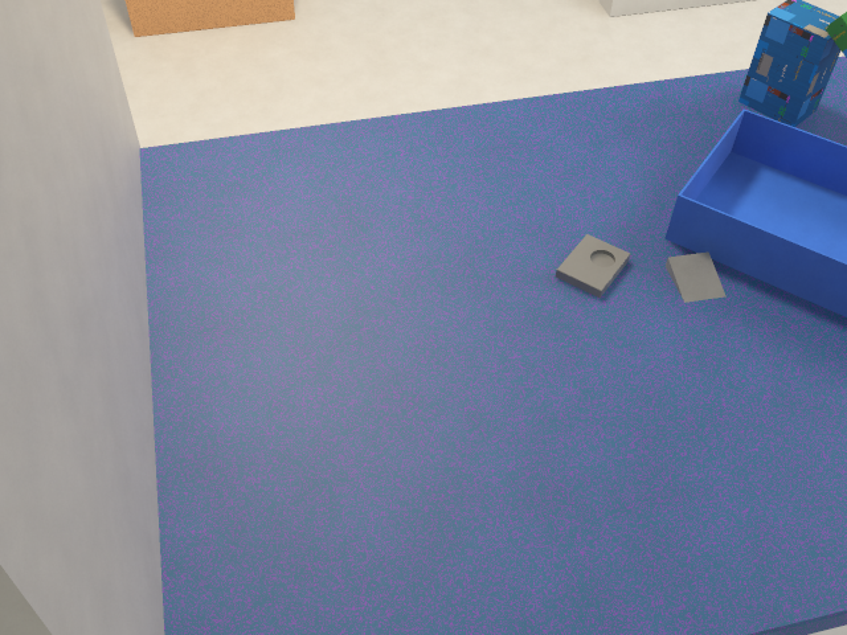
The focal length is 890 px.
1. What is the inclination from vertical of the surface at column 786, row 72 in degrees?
Approximately 0°.
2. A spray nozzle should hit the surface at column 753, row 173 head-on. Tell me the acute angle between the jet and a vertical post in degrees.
Approximately 0°.
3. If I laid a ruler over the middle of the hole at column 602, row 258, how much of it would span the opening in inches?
Approximately 1.0 inches.
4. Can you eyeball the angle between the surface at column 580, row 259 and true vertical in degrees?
Approximately 90°.
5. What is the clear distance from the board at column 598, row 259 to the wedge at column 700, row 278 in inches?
Approximately 1.4 inches.
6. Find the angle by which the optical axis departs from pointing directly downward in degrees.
Approximately 42°.
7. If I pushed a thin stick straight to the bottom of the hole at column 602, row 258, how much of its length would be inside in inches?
Approximately 0.2 inches.
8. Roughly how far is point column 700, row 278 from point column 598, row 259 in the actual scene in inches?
Approximately 3.9 inches.
